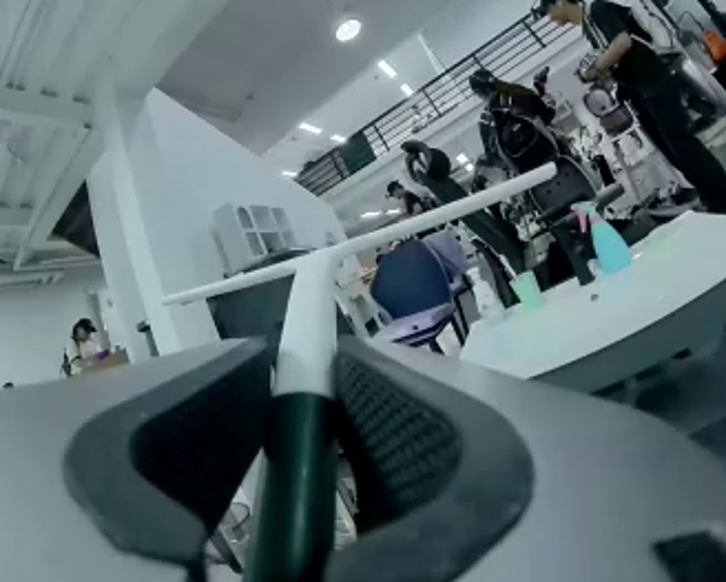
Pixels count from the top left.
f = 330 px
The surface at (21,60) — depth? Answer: about 0.991 metres
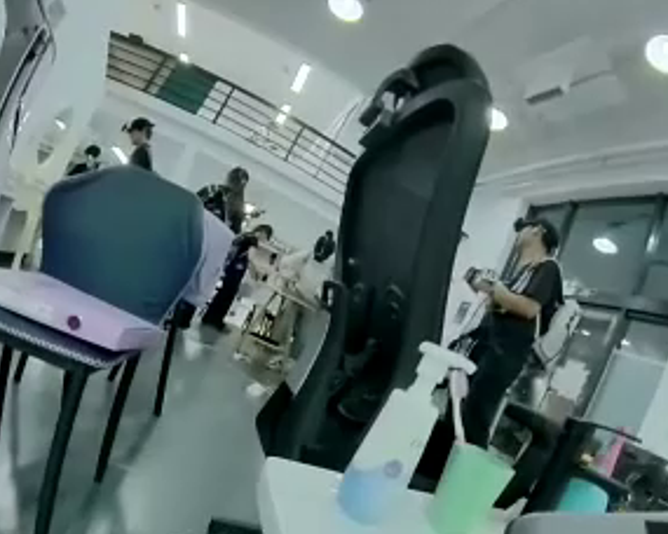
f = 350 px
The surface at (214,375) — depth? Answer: about 2.288 metres
